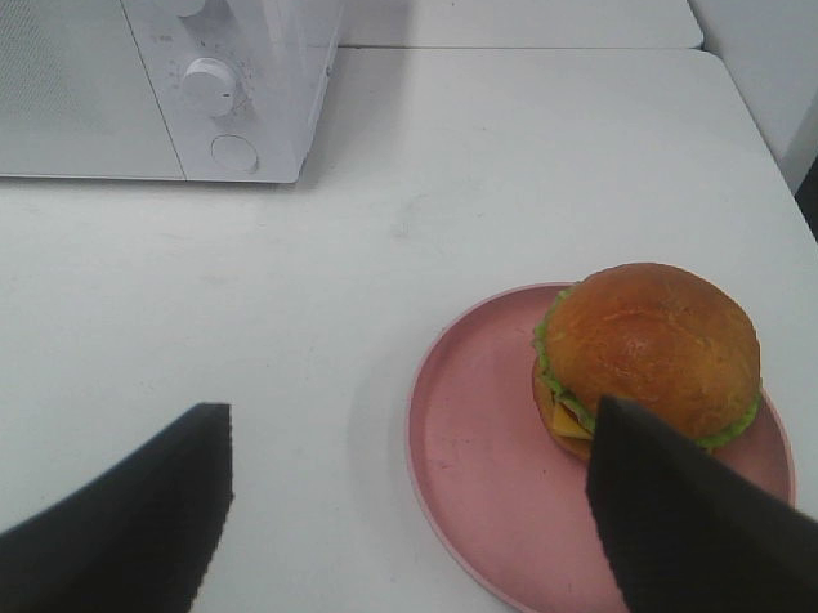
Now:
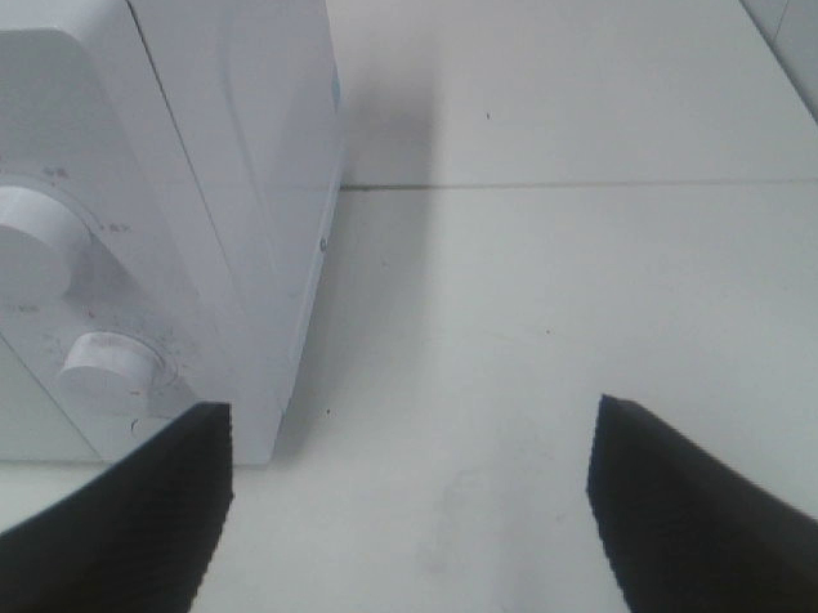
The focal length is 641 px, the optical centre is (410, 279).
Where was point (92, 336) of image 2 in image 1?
[201, 60]
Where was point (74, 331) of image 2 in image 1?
[190, 57]
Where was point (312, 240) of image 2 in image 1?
[321, 62]
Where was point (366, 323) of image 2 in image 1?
[358, 123]
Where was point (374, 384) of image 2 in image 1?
[363, 155]
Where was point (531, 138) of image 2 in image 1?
[483, 18]
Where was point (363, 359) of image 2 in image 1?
[356, 142]
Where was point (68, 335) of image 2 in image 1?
[186, 60]
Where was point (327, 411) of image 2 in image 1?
[332, 168]
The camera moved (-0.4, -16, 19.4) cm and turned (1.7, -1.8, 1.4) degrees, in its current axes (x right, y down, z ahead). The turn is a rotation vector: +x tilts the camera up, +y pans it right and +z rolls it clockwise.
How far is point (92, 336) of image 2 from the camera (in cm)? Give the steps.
Match in image 1: (201, 60)
Lens distortion: small
With the camera's turn undone = (201, 60) rotated by (-1.7, 1.8, -1.4) degrees = (220, 88)
Disparity in y = 88 − 336 = -248 px
Pixels from centre = 88 − 279 = -191 px
Depth = (focal length × move down − pixels from centre × move ahead) ÷ disparity = (641 × (-16) − (-191) × 19.4) ÷ (-248) = (-10256 − (-3705.4)) ÷ (-248) = -6550.6 ÷ (-248) = 26.4 cm
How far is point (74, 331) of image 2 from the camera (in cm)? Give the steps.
Match in image 1: (190, 57)
Lens distortion: small
With the camera's turn undone = (190, 57) rotated by (-1.7, 1.8, -1.4) degrees = (209, 85)
Disparity in y = 85 − 331 = -246 px
Pixels from centre = 85 − 279 = -194 px
Depth = (focal length × move down − pixels from centre × move ahead) ÷ disparity = (641 × (-16) − (-194) × 19.4) ÷ (-246) = (-10256 − (-3763.6)) ÷ (-246) = -6492.4 ÷ (-246) = 26.4 cm
